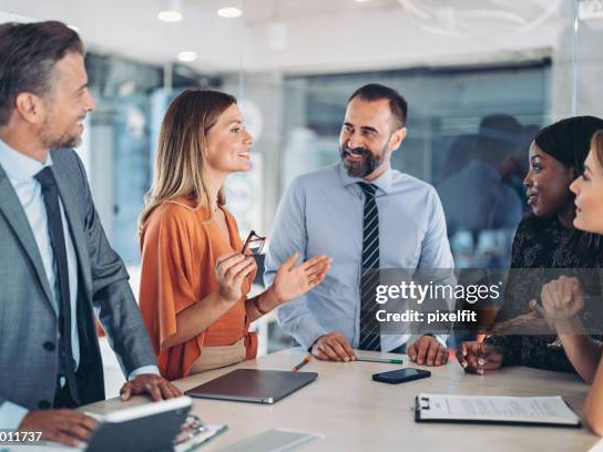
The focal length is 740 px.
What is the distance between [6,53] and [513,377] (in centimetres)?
169

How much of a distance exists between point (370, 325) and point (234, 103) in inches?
41.3

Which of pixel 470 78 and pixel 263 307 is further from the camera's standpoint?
pixel 470 78

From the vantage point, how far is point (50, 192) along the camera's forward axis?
6.17 ft

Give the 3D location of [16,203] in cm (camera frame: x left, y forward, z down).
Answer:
(67, 174, -5)

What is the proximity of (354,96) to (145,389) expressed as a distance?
1.67 meters

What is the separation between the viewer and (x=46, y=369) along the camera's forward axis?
180cm

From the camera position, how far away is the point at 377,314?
3000mm

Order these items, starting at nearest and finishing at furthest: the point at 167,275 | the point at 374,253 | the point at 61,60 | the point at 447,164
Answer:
the point at 61,60 → the point at 167,275 → the point at 374,253 → the point at 447,164

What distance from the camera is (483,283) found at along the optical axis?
3691mm

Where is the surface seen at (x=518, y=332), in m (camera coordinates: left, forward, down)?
(-0.71, 2.42, 0.35)

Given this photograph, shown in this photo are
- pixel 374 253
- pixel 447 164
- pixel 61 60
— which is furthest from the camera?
pixel 447 164

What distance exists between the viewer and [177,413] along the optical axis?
142 cm

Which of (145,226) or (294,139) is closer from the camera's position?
(145,226)

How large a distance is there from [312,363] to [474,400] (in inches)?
25.9

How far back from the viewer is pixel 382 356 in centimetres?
256

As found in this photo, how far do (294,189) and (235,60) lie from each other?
3.19 metres

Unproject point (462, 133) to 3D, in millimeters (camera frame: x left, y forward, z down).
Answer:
(-1041, 4773, -597)

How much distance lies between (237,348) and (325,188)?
91cm

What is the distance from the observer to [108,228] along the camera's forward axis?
525 centimetres

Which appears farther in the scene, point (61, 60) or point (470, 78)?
point (470, 78)

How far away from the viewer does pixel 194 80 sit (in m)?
6.27

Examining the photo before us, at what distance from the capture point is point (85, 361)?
6.56ft
